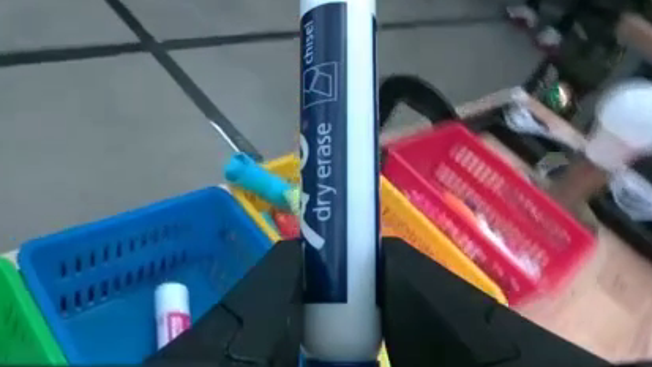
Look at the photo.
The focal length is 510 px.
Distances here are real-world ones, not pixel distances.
pixel (11, 83) / pixel (26, 152) distance: 33 centimetres
pixel (26, 152) vs pixel (439, 314) closest: pixel (439, 314)
closer one (pixel (109, 190), pixel (95, 76)): pixel (109, 190)
less depth (pixel (250, 60) vs pixel (11, 83)): pixel (11, 83)
depth to pixel (33, 98): 156 centimetres
distance from pixel (95, 76) to pixel (439, 314): 192 centimetres
